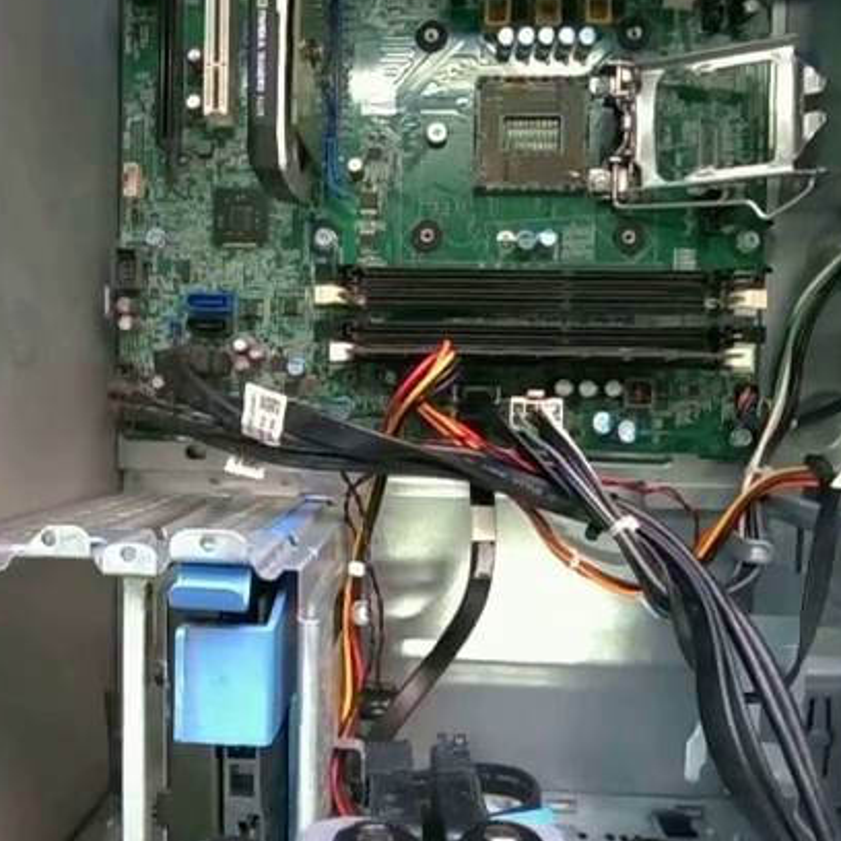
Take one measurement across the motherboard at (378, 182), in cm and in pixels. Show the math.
Real span ≈ 24.0 cm
Edges: (121, 171), (772, 199)
Span in the image = √((772 - 121)² + (199 - 171)²) = 652 px
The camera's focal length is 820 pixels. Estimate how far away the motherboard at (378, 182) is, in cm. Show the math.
Distance = focal length · real span / span in the image = 820 · 24.0 / 652 = 30.2 cm
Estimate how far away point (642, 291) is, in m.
0.297
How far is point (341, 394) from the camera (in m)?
0.314
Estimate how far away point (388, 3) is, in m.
0.307
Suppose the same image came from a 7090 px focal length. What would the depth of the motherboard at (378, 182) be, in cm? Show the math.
Distance = focal length · real span / span in the image = 7090 · 24.0 / 652 = 261.0 cm
